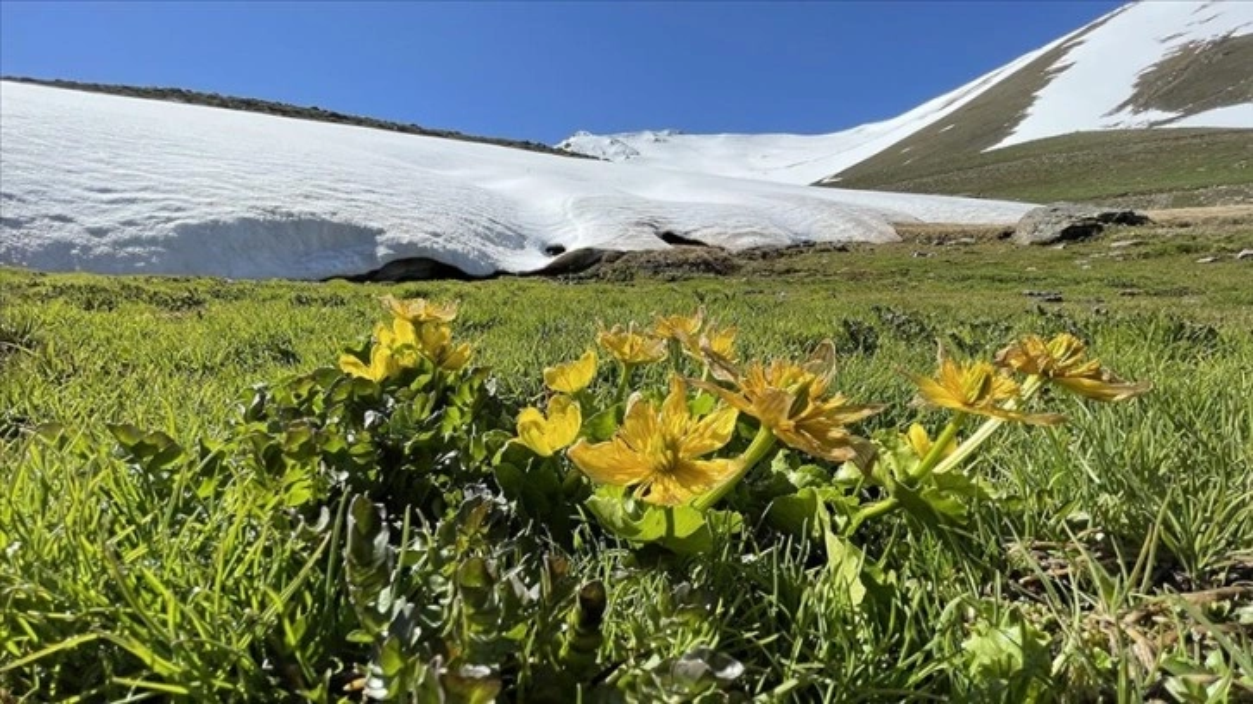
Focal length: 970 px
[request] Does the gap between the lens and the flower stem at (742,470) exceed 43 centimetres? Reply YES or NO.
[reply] NO
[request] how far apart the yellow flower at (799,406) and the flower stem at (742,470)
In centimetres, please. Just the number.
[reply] 2.1
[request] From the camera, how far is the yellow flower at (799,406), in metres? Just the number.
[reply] 0.235
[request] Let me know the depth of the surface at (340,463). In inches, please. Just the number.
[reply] 10.4
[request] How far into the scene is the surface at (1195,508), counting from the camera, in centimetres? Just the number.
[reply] 26.5
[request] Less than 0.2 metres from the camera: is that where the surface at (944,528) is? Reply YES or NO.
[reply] NO
